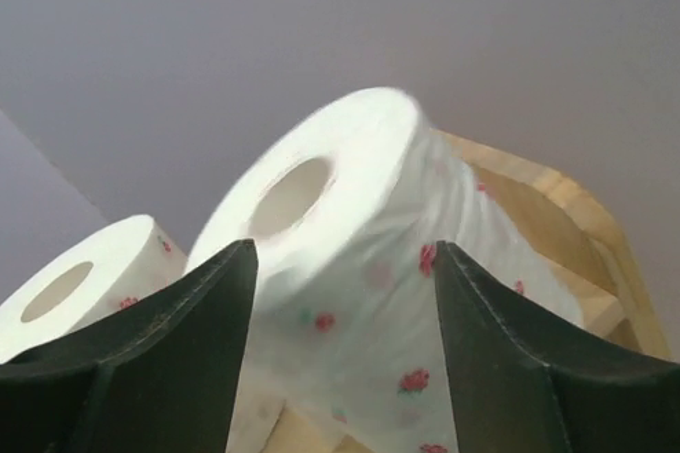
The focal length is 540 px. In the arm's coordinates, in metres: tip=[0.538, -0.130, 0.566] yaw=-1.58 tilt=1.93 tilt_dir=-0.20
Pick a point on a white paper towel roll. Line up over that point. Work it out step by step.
White paper towel roll: at (130, 260)
Where the gripper would land: (374, 301)
Offset right in the picture ~ -0.109 m
Offset up in the picture ~ 0.068 m
Picture right, in the arm's axes = (cos(yaw), sin(yaw)) = (cos(-1.58), sin(-1.58)) = (-0.009, -1.000)
Picture up, in the arm's axes = (-sin(yaw), cos(yaw)) = (1.000, -0.009)
Move = offset right * picture right + offset up * picture up = -0.109 * (-0.009, -1.000) + 0.068 * (1.000, -0.009) = (0.069, 0.108) m
Target = tip + move = (0.538, -0.130) + (0.069, 0.108) = (0.607, -0.022) m
Length of the move = sqrt(0.069**2 + 0.108**2) = 0.128 m
Lined up before moving (within 0.02 m)? 0.128 >= 0.02, so no
